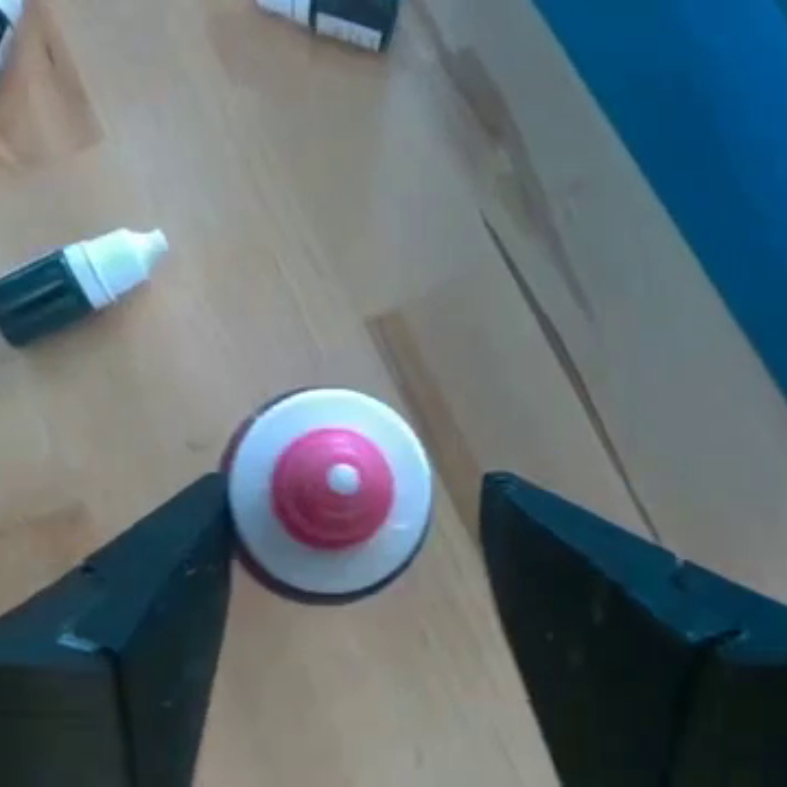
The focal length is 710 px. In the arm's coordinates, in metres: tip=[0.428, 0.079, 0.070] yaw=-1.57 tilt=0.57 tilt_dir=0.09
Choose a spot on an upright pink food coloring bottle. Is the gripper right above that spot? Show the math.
Upright pink food coloring bottle: at (326, 490)
Going straight down, the gripper lands at: (376, 514)
Error right in the picture ≈ -0.007 m
Error up in the picture ≈ 0.003 m
Picture right, in the arm's axes = (cos(yaw), sin(yaw)) = (cos(-1.57), sin(-1.57)) = (0.001, -1.000)
Picture up, in the arm's axes = (-sin(yaw), cos(yaw)) = (1.000, 0.001)
Move = error right × picture right + error up × picture up = -0.007 × (0.001, -1.000) + 0.003 × (1.000, 0.001) = (0.003, 0.007) m
New position = tip + move = (0.428, 0.079) + (0.003, 0.007) = (0.431, 0.086) m
Length of the move = √(0.003² + 0.007²) = 0.008 m
Lined up (within 0.02 m)? 0.008 < 0.02, so yes
